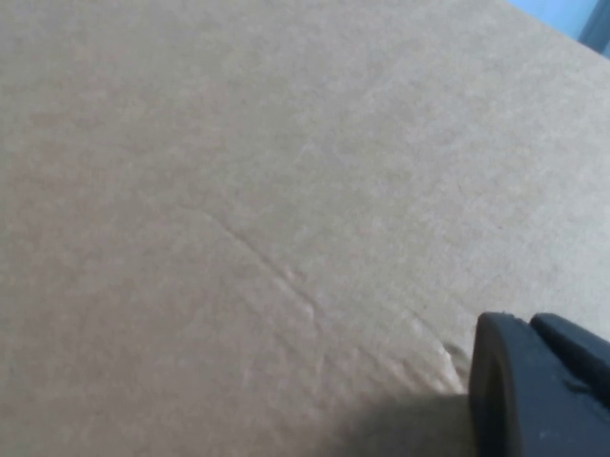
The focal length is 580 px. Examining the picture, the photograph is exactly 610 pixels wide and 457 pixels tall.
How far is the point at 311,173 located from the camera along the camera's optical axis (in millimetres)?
156

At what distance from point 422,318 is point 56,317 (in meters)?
0.080

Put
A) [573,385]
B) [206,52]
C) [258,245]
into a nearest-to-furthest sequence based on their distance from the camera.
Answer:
[573,385], [258,245], [206,52]

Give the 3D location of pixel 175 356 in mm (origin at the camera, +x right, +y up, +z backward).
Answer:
(-25, -25, -120)

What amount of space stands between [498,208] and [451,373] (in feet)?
0.177

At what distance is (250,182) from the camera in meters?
0.152

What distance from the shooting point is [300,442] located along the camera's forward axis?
0.368ft

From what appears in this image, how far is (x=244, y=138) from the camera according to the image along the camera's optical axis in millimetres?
161

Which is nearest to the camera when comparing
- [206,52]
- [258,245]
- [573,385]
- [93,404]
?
[573,385]

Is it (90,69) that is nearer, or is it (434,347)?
(434,347)

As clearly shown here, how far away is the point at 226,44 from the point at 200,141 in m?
0.045

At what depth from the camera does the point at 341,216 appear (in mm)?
148

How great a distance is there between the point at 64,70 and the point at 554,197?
0.473 feet

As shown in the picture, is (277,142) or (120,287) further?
(277,142)

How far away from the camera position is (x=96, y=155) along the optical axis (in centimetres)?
15.0

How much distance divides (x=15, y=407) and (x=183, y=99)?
0.095 m

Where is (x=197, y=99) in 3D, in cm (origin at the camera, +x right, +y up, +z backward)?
(-2.9, 4.0, -16.9)

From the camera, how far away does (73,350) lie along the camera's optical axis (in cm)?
11.8

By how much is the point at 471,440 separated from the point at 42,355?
0.288ft

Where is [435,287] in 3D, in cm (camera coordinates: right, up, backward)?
(3.3, -1.2, -13.9)

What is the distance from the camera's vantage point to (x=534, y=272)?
14.5 centimetres

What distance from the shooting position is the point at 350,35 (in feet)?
0.651

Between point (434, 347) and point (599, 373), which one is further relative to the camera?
point (434, 347)
